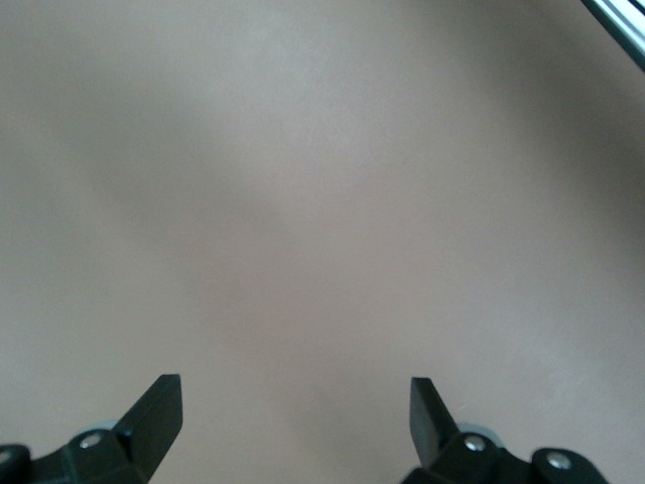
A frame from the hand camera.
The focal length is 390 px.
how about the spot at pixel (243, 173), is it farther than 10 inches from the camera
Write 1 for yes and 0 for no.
1
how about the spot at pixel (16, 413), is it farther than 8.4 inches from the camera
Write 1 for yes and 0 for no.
1
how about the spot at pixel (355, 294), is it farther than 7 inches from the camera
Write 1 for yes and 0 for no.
1
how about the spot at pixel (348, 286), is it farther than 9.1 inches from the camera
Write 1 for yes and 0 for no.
1
